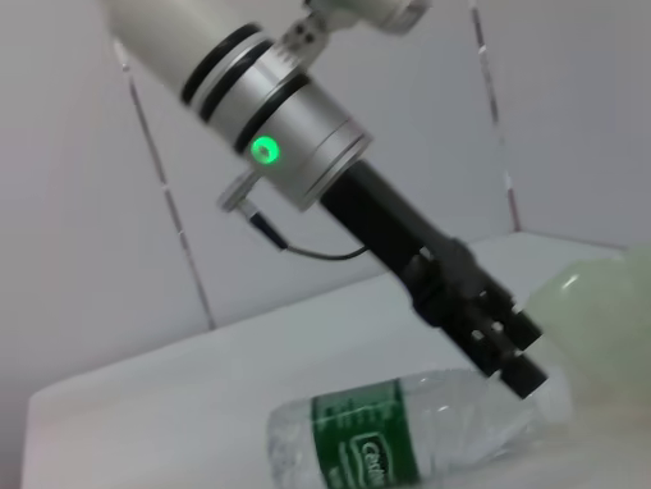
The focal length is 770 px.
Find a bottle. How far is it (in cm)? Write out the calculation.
Location: (407, 430)
Edge pixels: (270, 461), (569, 396)
Size in pixels = √((569 - 270)² + (461 - 396)²) = 306 px
Actual size ≈ 17.4 cm
Distance from the camera = focal length · actual size / size in pixels = 770 · 17.4 / 306 = 43.8 cm
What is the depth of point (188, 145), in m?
0.82
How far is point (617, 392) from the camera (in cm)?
49.9
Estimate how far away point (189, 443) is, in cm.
58.7
